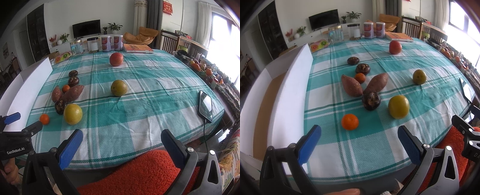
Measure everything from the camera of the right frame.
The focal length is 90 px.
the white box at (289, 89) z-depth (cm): 17
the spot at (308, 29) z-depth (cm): 188
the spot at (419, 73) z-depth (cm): 23
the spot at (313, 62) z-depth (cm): 38
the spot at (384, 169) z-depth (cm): 13
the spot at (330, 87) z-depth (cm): 27
